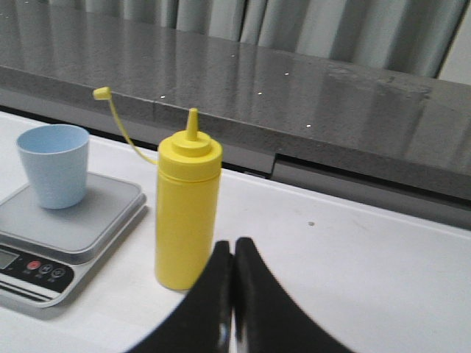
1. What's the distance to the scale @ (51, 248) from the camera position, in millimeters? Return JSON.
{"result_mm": 384}
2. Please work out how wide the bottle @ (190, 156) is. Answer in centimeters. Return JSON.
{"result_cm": 5.8}
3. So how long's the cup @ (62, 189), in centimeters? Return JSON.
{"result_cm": 10.0}
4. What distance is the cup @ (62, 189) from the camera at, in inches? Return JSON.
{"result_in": 16.4}
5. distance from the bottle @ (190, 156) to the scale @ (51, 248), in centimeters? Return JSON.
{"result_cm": 18.7}
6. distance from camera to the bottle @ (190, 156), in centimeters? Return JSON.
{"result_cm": 33.0}
